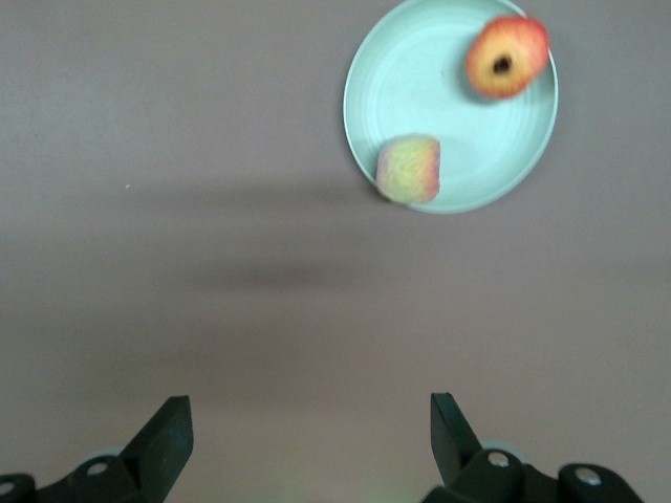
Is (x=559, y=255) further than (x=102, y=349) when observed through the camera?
No

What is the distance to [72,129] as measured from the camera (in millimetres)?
494

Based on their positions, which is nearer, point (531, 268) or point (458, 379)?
point (531, 268)

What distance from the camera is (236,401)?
0.583 meters

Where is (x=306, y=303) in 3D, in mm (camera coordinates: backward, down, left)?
(-532, 66, 41)

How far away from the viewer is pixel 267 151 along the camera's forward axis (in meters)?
0.483

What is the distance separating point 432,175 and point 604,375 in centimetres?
35.8

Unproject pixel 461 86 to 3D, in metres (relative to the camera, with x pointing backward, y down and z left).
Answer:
(-0.444, -0.184, -0.136)

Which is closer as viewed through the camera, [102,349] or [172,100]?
[172,100]

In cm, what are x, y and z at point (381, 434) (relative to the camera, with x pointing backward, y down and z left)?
(-57.7, 25.9, -6.1)

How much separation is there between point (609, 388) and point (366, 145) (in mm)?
448

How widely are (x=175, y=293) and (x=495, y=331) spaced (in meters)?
0.424

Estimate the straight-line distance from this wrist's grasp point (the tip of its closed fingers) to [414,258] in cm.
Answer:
36.0

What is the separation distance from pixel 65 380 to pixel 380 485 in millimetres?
494

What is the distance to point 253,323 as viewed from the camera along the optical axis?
54.6 cm

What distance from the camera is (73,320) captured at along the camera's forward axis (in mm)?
568

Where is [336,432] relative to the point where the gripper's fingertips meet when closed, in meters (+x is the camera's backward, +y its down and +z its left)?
(-0.419, 0.199, -0.008)

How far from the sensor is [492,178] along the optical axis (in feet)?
1.518

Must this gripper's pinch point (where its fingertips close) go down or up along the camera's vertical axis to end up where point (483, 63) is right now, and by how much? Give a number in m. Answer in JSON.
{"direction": "up", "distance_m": 0.245}

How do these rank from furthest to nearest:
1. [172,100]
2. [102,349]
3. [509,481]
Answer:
[102,349], [172,100], [509,481]

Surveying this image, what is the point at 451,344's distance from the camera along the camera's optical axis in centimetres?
53.0

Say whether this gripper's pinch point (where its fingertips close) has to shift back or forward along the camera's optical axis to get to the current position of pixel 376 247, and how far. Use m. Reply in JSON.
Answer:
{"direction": "forward", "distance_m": 0.340}

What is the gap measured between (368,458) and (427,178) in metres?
0.415

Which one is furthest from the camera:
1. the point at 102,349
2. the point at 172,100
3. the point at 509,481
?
the point at 102,349

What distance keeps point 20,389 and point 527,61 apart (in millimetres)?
799

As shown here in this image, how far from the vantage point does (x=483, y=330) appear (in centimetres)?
52.1

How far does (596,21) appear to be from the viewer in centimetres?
41.9
